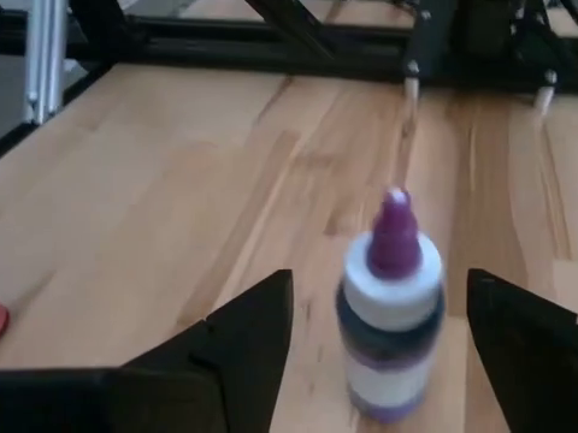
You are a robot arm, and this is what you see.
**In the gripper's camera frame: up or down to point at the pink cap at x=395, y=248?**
Up.

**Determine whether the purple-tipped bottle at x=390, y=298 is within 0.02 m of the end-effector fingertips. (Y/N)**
Y.

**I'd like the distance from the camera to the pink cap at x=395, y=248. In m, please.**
0.098 m.

